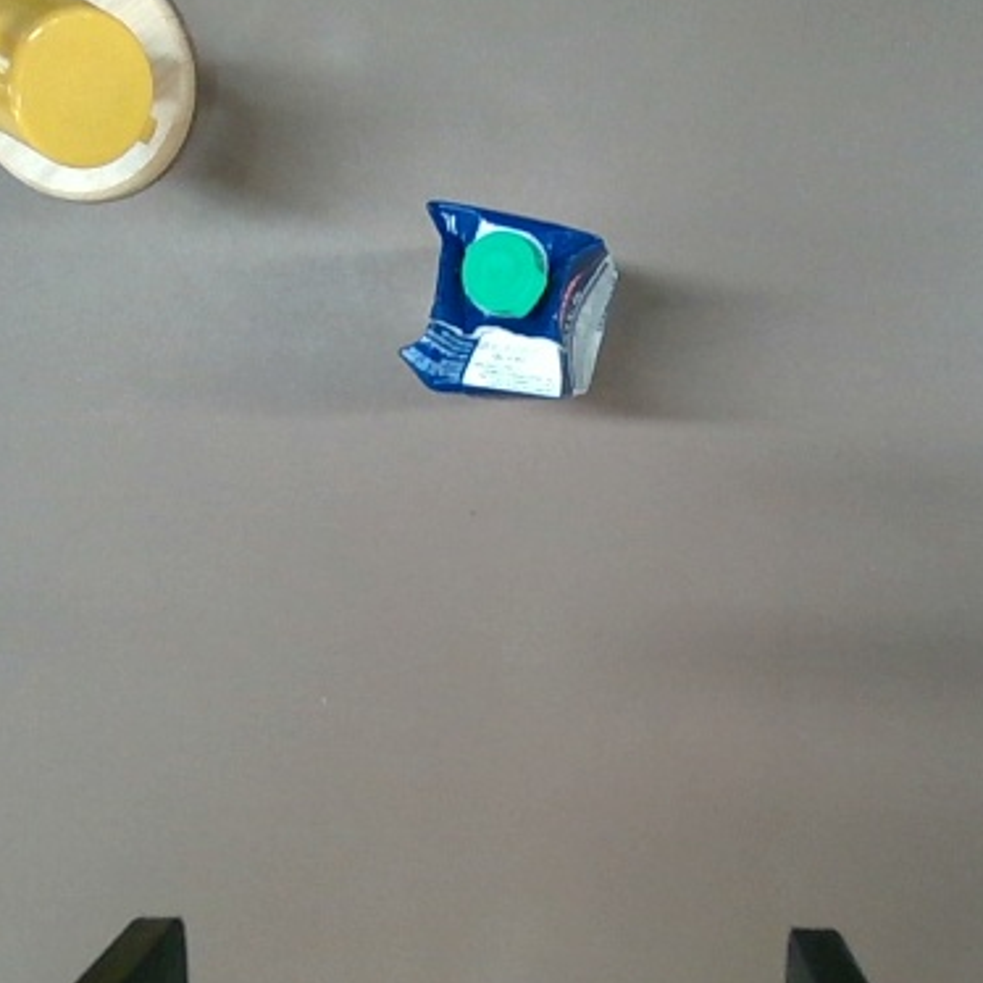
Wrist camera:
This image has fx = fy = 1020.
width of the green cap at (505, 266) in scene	3.2 cm
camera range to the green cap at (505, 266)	38.4 cm
